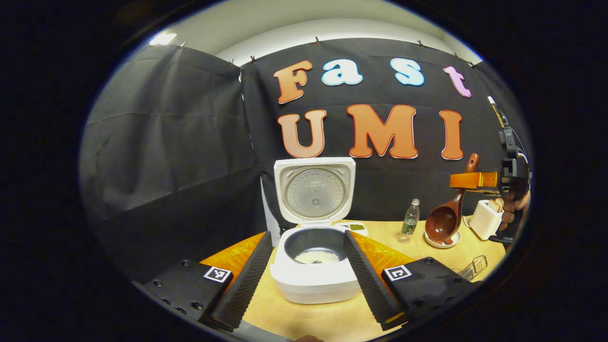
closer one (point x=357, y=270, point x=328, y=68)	Point x=357, y=270
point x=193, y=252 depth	50.6 centimetres
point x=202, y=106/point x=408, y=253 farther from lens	Point x=202, y=106
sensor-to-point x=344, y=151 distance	76.0 centimetres
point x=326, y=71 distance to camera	68.7 centimetres
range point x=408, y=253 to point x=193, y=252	95.7 centimetres
